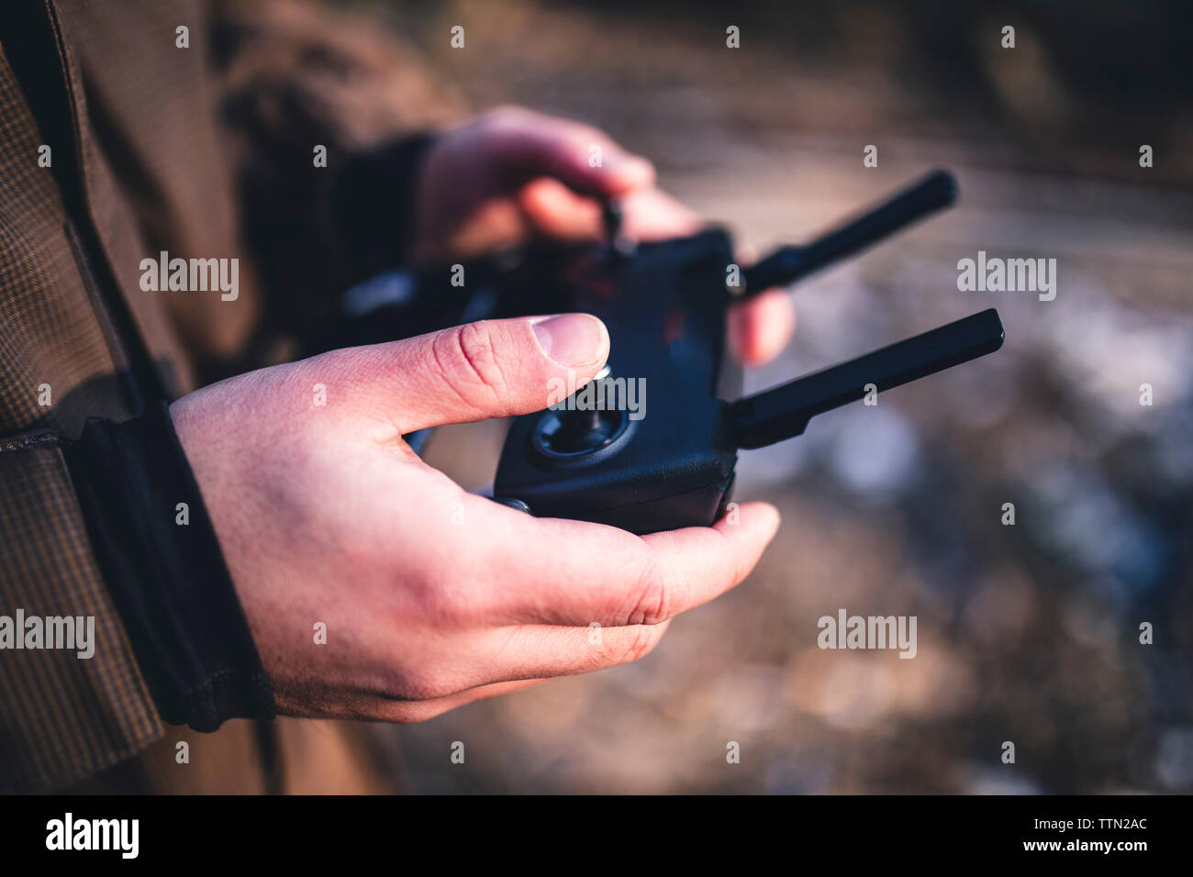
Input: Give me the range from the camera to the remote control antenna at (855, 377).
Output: about 19.0 cm
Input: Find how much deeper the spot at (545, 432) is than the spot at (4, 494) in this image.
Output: about 4.5 cm
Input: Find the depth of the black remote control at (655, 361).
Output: about 21.7 cm
